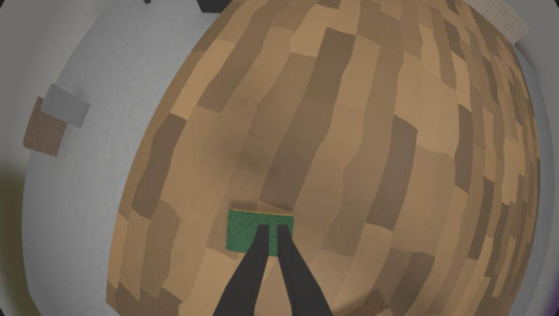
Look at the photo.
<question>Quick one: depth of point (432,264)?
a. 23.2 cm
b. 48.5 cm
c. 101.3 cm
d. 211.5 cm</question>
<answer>a. 23.2 cm</answer>
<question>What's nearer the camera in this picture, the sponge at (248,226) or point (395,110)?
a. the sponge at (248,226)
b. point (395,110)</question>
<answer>a. the sponge at (248,226)</answer>
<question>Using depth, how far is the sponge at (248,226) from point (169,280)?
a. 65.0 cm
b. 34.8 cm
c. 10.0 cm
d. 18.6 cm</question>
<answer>d. 18.6 cm</answer>
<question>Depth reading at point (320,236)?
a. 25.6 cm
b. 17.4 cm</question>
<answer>a. 25.6 cm</answer>
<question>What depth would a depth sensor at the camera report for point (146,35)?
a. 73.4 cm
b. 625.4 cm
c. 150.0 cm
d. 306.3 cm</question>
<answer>c. 150.0 cm</answer>
